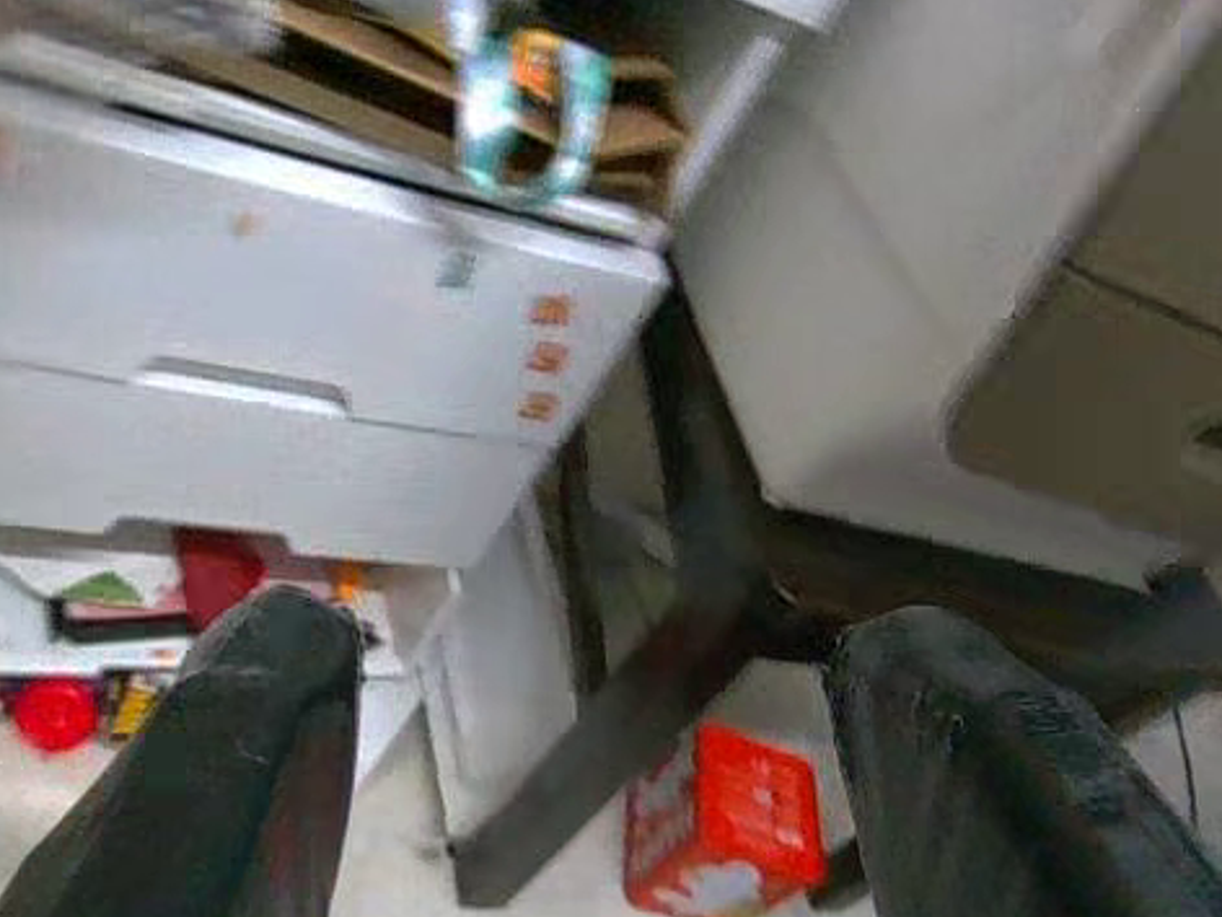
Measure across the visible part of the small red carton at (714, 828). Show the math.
Physical span ≈ 15.5 cm
Edge pixels: (627, 828), (819, 828)
Span in the image = 819 − 627 = 192 px
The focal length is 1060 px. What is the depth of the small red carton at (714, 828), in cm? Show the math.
Depth = focal length × physical span / span in the image = 1060 × 15.5 / 192 = 85.6 cm
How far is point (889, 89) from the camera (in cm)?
46.7
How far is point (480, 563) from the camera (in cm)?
85.6
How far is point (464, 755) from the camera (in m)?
0.845
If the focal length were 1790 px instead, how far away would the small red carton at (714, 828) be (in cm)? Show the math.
Depth = focal length × physical span / span in the image = 1790 × 15.5 / 192 = 144.5 cm
